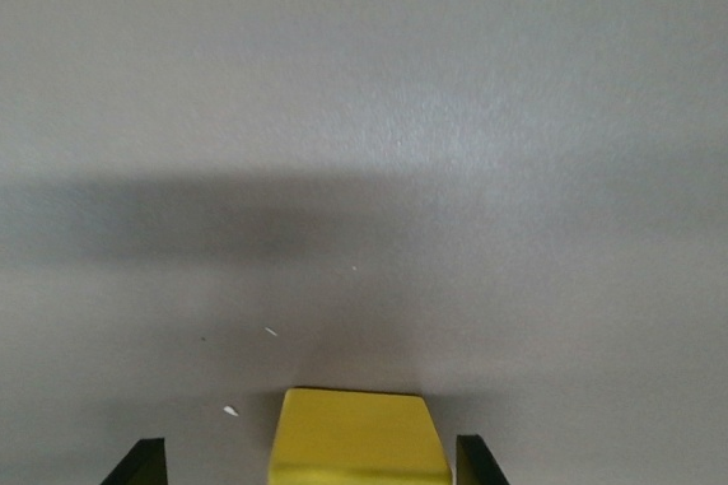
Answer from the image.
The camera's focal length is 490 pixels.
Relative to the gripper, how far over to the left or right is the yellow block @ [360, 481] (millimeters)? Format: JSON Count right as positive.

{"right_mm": 15}

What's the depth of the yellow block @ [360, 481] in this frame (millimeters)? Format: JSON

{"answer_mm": 131}

